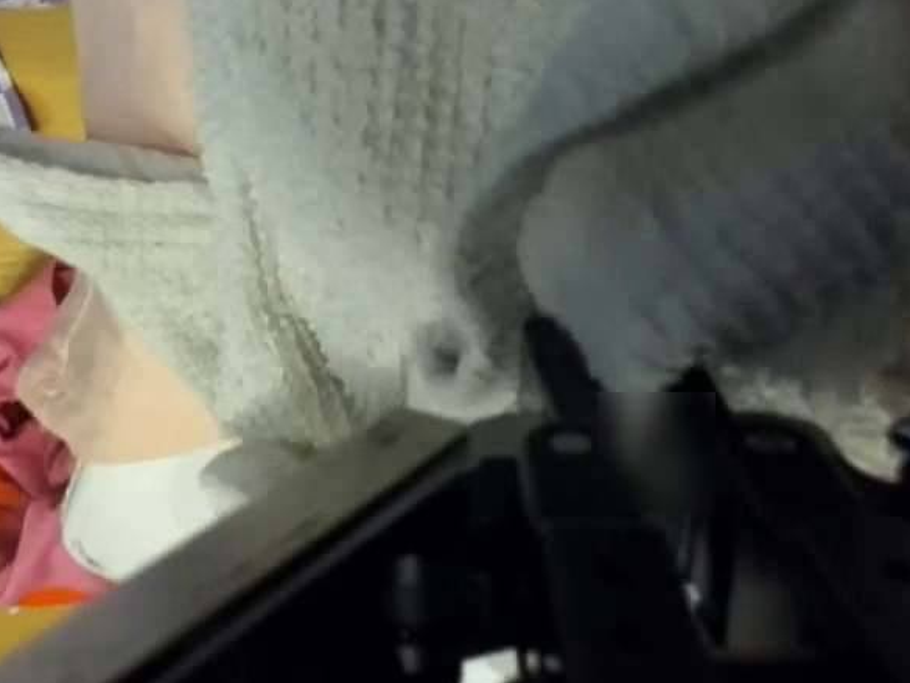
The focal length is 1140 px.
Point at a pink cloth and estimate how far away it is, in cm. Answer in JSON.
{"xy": [19, 456], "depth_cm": 48.1}
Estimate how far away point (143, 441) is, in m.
0.30
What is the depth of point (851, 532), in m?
0.10
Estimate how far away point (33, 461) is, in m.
0.48
